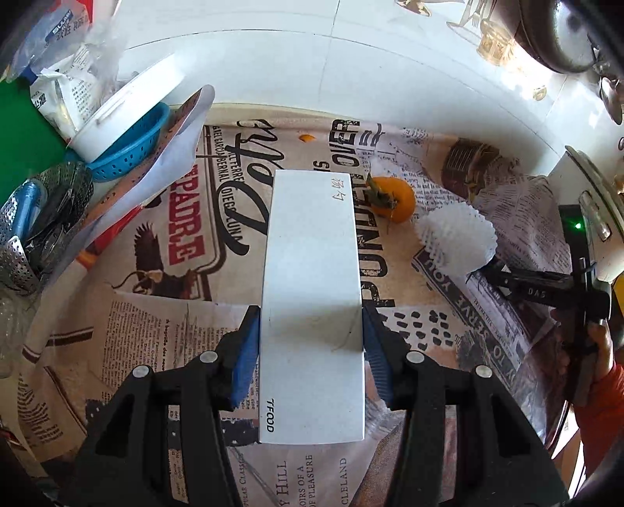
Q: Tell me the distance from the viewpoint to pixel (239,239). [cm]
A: approx. 22.8 centimetres
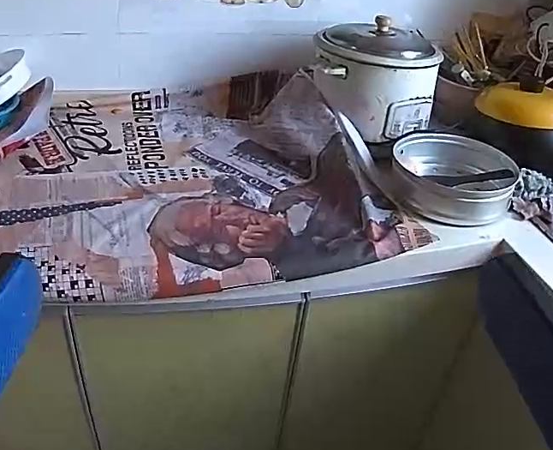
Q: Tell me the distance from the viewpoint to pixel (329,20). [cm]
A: approx. 111.8 centimetres
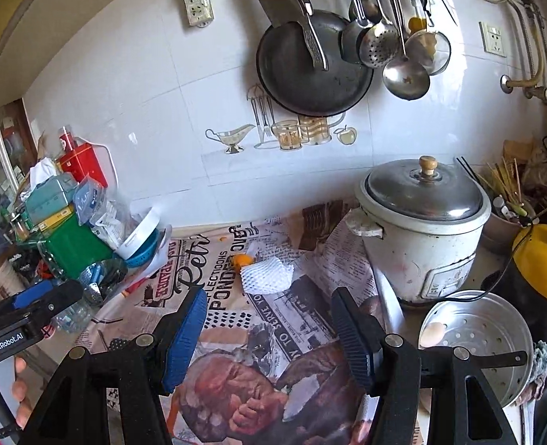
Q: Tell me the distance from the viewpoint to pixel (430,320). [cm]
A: approx. 31.9 centimetres
